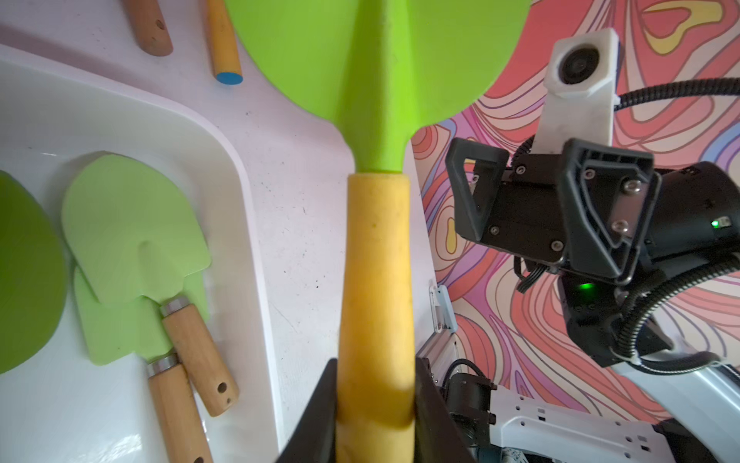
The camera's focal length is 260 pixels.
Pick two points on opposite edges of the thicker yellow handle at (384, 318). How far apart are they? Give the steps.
Physical span ~ 1.9 cm
Opposite edges: (341, 318), (412, 318)
Span in the image = 412 - 341 = 71 px
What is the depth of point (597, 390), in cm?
56.0
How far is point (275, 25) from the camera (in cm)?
6.1
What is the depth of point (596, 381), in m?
0.56
